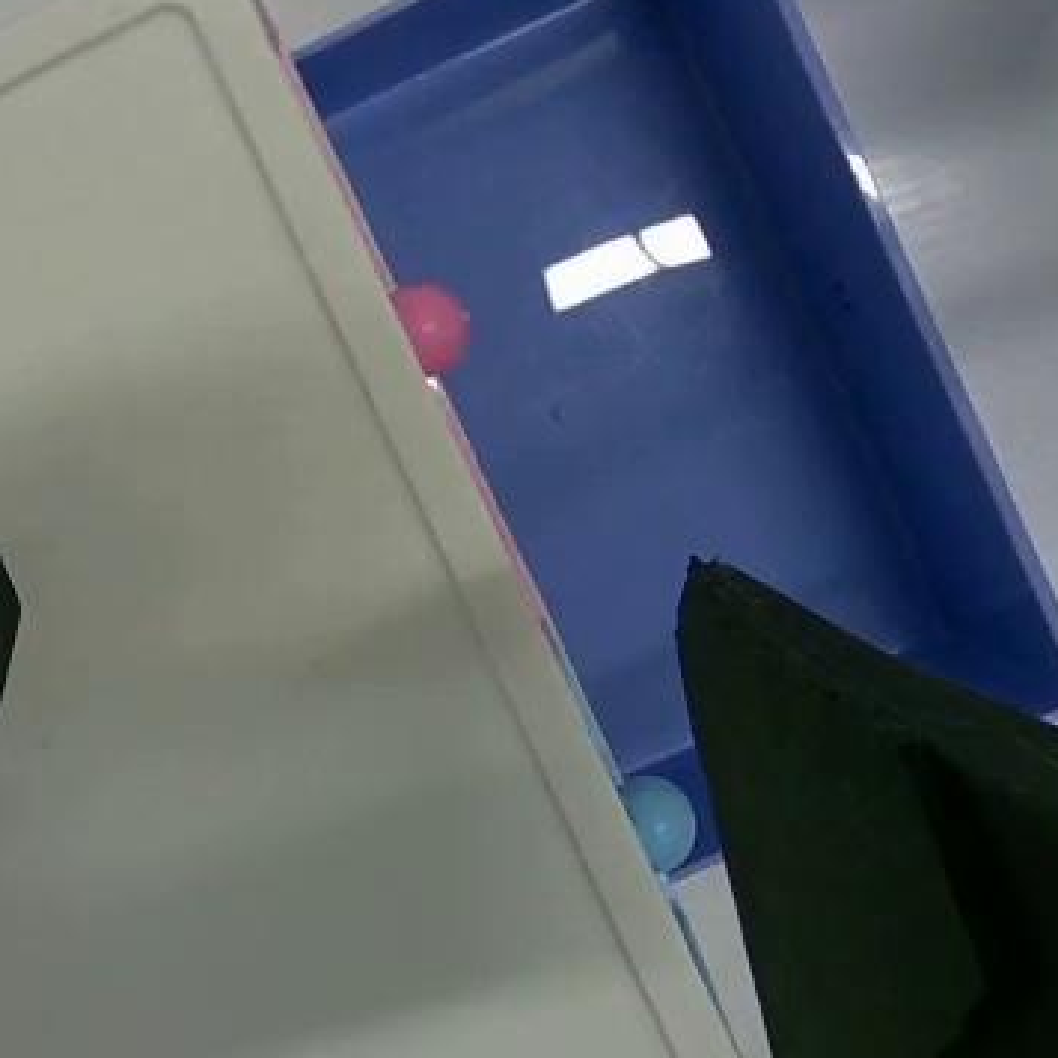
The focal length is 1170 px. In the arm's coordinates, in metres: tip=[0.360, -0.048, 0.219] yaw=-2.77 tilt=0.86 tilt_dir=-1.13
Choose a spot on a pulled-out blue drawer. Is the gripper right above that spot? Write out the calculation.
Pulled-out blue drawer: pixel (589, 135)
Spot straight below the gripper: (368, 547)
Offset right in the picture ≈ 0.053 m
Offset up in the picture ≈ 0.106 m
Picture right, in the arm's axes = (cos(yaw), sin(yaw)) = (cos(-2.77), sin(-2.77)) = (-0.932, -0.363)
Picture up, in the arm's axes = (-sin(yaw), cos(yaw)) = (0.363, -0.932)
Move = offset right × picture right + offset up × picture up = 0.053 × (-0.932, -0.363) + 0.106 × (0.363, -0.932) = (-0.011, -0.118) m
Goal = tip + move = (0.360, -0.048) + (-0.011, -0.118) = (0.349, -0.166) m
Distance to move = √((-0.011)² + (-0.118)²) = 0.119 m
Lined up (within 0.02 m)? 0.119 ≥ 0.02, so no
